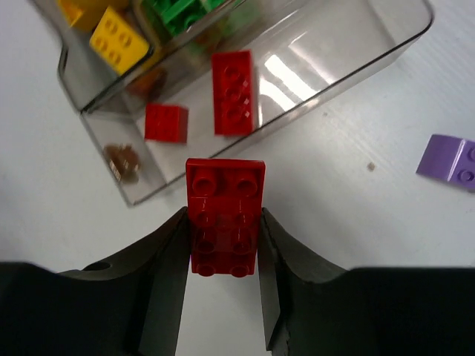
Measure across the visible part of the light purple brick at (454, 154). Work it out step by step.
Real size ~ 3.3 cm
Endpoints: (445, 183), (460, 138)
Size in pixels = sqrt((460 - 445)**2 + (183 - 138)**2) = 47 px
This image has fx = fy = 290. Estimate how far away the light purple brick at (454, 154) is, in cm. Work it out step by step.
Depth = focal length * real size / size in pixels = 290 * 3.3 / 47 = 20.4 cm
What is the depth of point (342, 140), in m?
0.235
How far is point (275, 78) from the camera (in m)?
0.241
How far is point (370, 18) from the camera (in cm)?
22.0
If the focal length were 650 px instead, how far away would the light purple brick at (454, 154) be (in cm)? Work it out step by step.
Depth = focal length * real size / size in pixels = 650 * 3.3 / 47 = 45.6 cm
